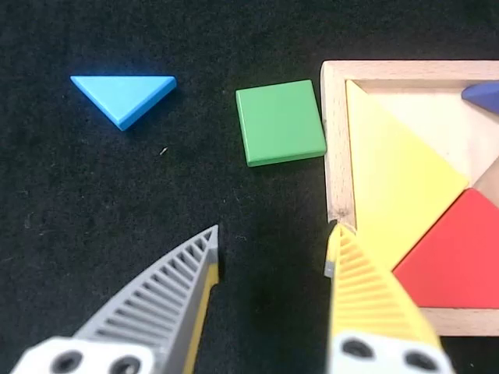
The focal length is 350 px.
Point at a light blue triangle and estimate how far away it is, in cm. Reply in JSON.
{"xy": [125, 97], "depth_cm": 15.9}
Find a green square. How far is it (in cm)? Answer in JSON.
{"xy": [281, 121], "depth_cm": 15.5}
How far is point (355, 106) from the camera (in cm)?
16.0
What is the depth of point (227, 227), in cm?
15.3
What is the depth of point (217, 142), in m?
0.162
